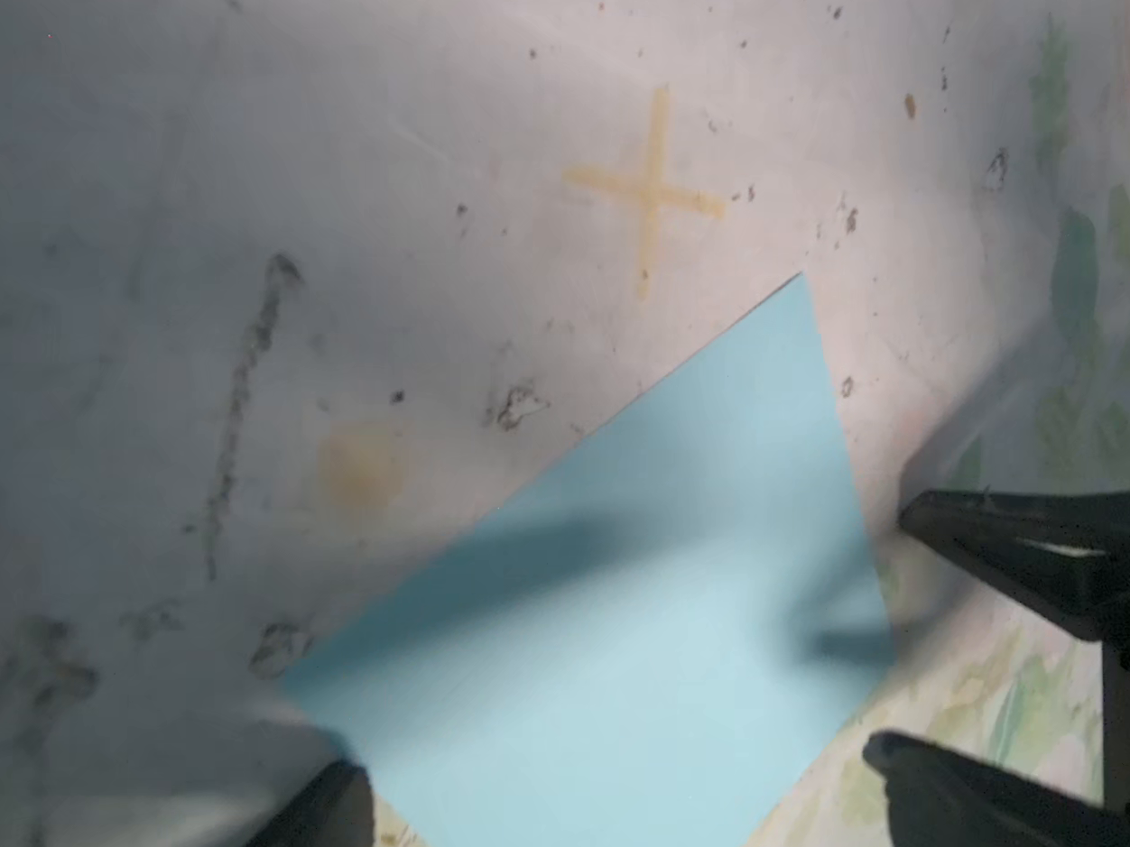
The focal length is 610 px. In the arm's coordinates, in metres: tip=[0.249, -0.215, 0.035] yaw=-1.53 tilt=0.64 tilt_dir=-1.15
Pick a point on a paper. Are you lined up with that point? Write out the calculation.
Paper: pixel (590, 694)
Spot straight below the gripper: (558, 683)
Offset right in the image ≈ 0.007 m
Offset up in the image ≈ -0.005 m
Image right, in the arm's axes = (cos(yaw), sin(yaw)) = (cos(-1.53), sin(-1.53)) = (0.041, -0.999)
Image up, in the arm's axes = (-sin(yaw), cos(yaw)) = (0.999, 0.041)
Move = offset right × image right + offset up × image up = 0.007 × (0.041, -0.999) + (-0.005) × (0.999, 0.041) = (-0.005, -0.007) m
Goal = tip + move = (0.249, -0.215) + (-0.005, -0.007) = (0.244, -0.222) m
Distance to move = √((-0.005)² + (-0.007)²) = 0.009 m
Lined up (within 0.02 m)? 0.009 < 0.02, so yes
